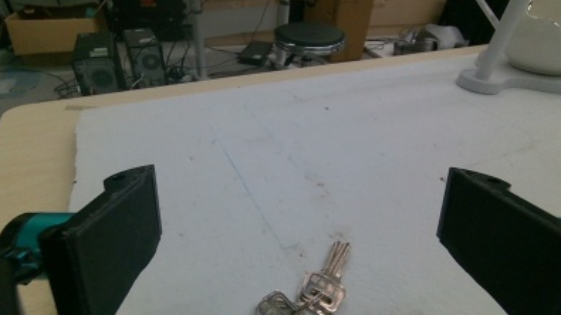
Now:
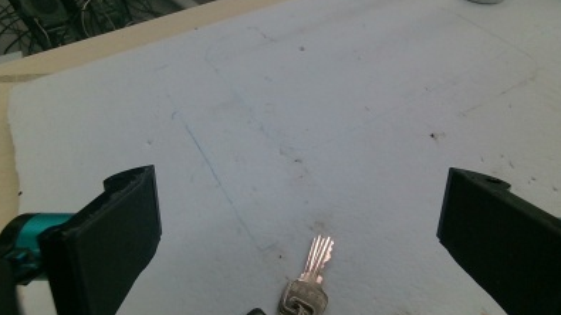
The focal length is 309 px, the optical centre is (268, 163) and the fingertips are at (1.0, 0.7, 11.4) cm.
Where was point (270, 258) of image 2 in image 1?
[292, 256]
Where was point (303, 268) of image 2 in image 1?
[322, 267]
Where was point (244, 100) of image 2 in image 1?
[276, 137]
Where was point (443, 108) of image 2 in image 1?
[450, 160]
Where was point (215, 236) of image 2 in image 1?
[241, 232]
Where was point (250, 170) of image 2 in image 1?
[277, 187]
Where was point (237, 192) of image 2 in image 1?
[265, 202]
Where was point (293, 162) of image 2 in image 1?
[316, 185]
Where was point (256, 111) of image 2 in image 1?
[285, 146]
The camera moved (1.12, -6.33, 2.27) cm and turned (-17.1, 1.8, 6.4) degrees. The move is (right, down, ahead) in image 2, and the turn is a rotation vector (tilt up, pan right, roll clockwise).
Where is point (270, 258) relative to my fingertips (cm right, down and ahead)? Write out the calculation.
In image 1: (292, 256)
Lens distortion: small
Without the rotation = (292, 256) rotated by (17.1, -1.8, -6.4) degrees = (286, 159)
Parallax in y = 159 − 258 = -99 px
Pixels from centre = 159 − 163 = -4 px
Depth = (focal length × move down − pixels from centre × move ahead) ÷ parallax = (309 × (-6.33) − (-4) × 2.27) ÷ (-99) = (-1955.97 − (-9.08)) ÷ (-99) = -1946.89 ÷ (-99) = 19.7 cm
Right of the camera = (x − centre x) × depth ÷ focal length = (270 − 268) × 19.7 ÷ 309 = 0.1 cm
Down from the camera = (y − centre y) × depth ÷ focal length = (258 − 163) × 19.7 ÷ 309 = 6.1 cm
Offset = (right, down, depth) − fingertips = (0.1, 6.1, 19.7) − (1.0, 0.7, 11.4) = (-0.9, 5.4, 8.3) cm
Between the fingers? no
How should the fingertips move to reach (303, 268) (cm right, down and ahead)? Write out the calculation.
In image 1: (322, 267)
Lens distortion: small
Without the rotation = (322, 267) rotated by (17.1, -1.8, -6.4) degrees = (315, 165)
Parallax in y = 165 − 268 = -103 px
Pixels from centre = 165 − 163 = 2 px
Depth = (focal length × move down − pixels from centre × move ahead) ÷ parallax = (309 × (-6.33) − 2 × 2.27) ÷ (-103) = (-1955.97 − 4.54) ÷ (-103) = -1960.51 ÷ (-103) = 19.0 cm
Right of the camera = (x − centre x) × depth ÷ focal length = (303 − 268) × 19.0 ÷ 309 = 2.2 cm
Down from the camera = (y − centre y) × depth ÷ focal length = (268 − 163) × 19.0 ÷ 309 = 6.5 cm
Offset = (right, down, depth) − fingertips = (2.2, 6.5, 19.0) − (1.0, 0.7, 11.4) = (1.2, 5.8, 7.6) cm
Between the fingers? no
